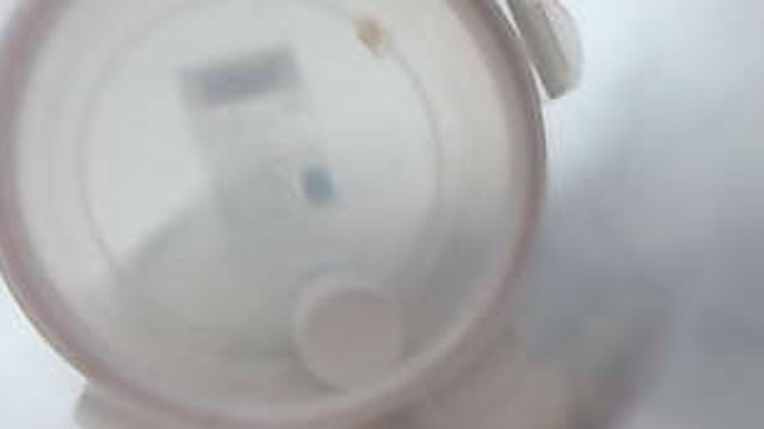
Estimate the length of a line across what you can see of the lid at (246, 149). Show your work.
Actual size ≈ 14.9 cm
Edges: (0, 40), (515, 268)
Apparent size = sqrt((515 - 0)^2 + (268 - 40)^2) = 563 px
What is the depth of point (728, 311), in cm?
42.7
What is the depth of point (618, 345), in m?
0.416
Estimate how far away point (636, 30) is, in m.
0.487
